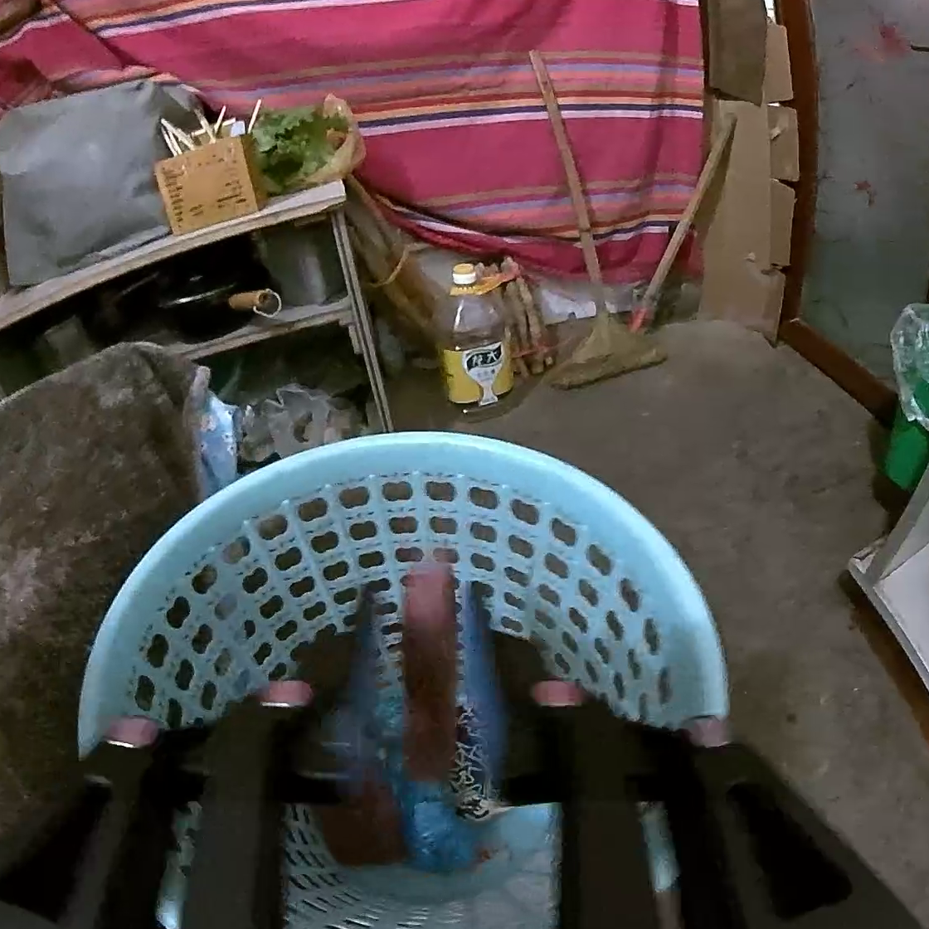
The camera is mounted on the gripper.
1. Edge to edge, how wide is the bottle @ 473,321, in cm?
14.5 cm
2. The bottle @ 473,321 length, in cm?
32.8 cm
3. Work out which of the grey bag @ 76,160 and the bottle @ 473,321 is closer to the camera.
the grey bag
